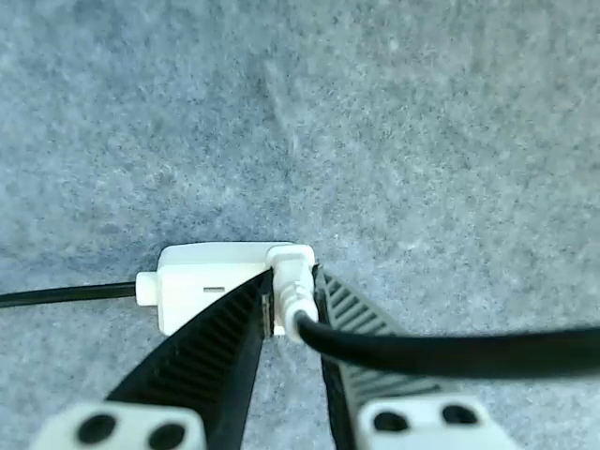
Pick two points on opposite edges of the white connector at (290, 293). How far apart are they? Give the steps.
Real size: about 1.2 cm
Edge pixels: (273, 294), (312, 292)
Size in the image = sqrt((312 - 273)^2 + (294 - 292)^2) = 39 px
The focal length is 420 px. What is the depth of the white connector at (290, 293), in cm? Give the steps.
Distance from the camera = focal length * real size / size in the image = 420 * 1.2 / 39 = 12.9 cm
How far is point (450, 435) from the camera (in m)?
0.07
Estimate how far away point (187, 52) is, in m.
0.13
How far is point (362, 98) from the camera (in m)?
0.14
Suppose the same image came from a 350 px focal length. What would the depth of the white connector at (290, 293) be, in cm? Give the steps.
Distance from the camera = focal length * real size / size in the image = 350 * 1.2 / 39 = 10.8 cm
